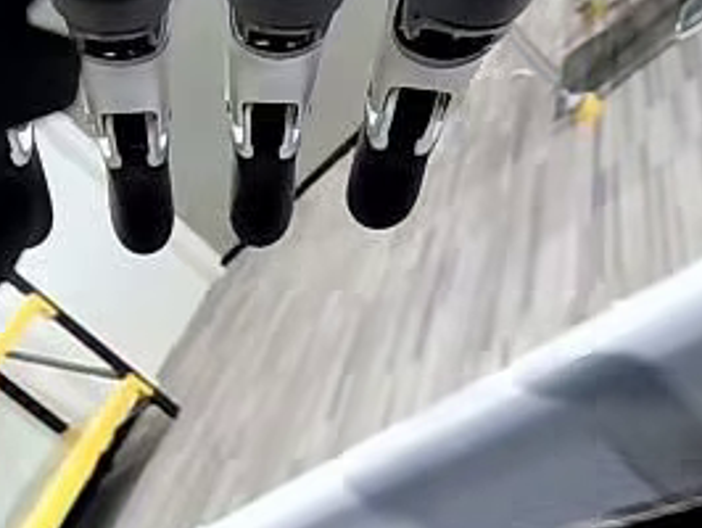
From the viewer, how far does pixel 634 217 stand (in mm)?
1408

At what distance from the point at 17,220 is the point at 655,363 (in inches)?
5.87

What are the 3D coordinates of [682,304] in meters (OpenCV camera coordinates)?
(0.065, 0.009, 0.181)

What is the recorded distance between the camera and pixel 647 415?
186 millimetres

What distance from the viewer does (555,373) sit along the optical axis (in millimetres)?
194

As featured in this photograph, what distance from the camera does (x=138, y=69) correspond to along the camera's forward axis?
0.157 metres

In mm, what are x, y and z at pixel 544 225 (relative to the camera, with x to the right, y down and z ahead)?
(345, -63, 1616)

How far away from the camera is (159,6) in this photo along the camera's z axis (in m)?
0.145

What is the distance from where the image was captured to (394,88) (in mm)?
155

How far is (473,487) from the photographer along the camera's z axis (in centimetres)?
20.5

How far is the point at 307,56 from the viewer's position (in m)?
0.156

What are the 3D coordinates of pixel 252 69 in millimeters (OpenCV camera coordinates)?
(-19, -35, 159)

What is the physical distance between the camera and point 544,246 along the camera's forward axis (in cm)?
155.2
